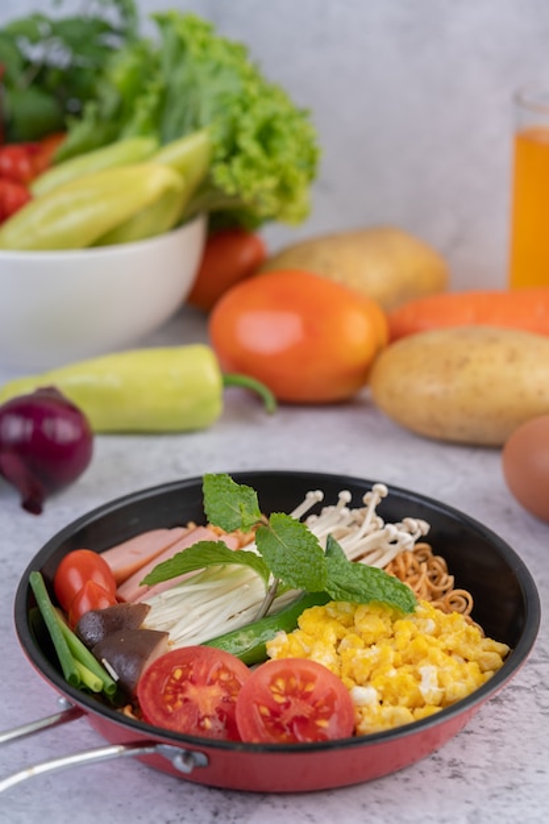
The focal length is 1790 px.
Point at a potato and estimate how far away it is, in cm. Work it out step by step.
Position in the image: (370, 263)
Opposite edges: (267, 258), (448, 273)
Size in the image = √((448 − 267)² + (273 − 258)²) = 182 px
Actual size ≈ 9.5 cm
Distance from the camera = focal length × actual size / size in the image = 1790 × 9.5 / 182 = 93.4 cm
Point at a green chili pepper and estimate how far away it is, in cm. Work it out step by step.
Position in the image: (95, 162)
Opposite edges: (30, 186), (157, 141)
Size in the image = √((157 − 30)² + (186 − 141)²) = 135 px
Actual size ≈ 6.7 cm
Distance from the camera = focal length × actual size / size in the image = 1790 × 6.7 / 135 = 88.8 cm
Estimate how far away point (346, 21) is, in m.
0.995
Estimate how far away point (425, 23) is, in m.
0.980
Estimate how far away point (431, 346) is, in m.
0.824
